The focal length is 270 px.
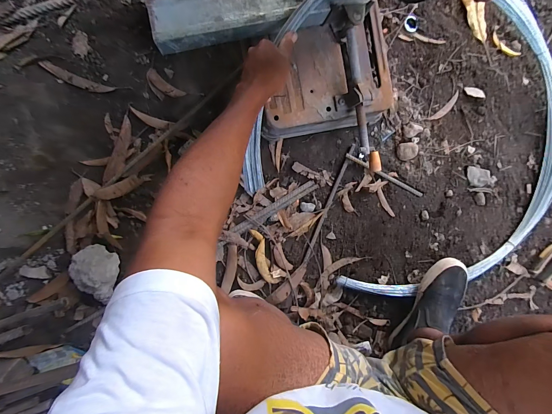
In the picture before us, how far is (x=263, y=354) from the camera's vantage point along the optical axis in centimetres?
29.0

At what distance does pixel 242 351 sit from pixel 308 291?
384 millimetres

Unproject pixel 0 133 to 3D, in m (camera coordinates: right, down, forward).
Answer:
(-0.529, -0.142, 0.525)

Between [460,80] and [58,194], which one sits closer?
[58,194]

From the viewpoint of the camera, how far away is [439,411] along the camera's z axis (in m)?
0.392

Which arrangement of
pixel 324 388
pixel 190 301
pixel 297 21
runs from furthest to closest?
pixel 297 21 → pixel 324 388 → pixel 190 301

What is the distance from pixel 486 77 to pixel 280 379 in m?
0.766

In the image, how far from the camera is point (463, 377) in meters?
0.376

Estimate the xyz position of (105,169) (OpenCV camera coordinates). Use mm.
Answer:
(-366, -80, 585)

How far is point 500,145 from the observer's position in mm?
652

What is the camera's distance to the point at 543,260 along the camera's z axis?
2.117 ft

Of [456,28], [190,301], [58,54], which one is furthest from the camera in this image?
[456,28]

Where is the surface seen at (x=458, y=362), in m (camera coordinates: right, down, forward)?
(0.259, 0.222, 0.388)

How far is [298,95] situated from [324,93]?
0.167 ft

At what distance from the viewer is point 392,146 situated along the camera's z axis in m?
0.636

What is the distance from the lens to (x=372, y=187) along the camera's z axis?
0.633 metres

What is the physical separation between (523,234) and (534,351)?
43.6cm

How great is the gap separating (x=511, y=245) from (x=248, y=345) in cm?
68.9

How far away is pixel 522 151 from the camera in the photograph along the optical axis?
654mm

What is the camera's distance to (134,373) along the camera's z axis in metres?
0.179

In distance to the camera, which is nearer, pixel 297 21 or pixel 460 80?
pixel 297 21

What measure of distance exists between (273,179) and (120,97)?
37.2 cm
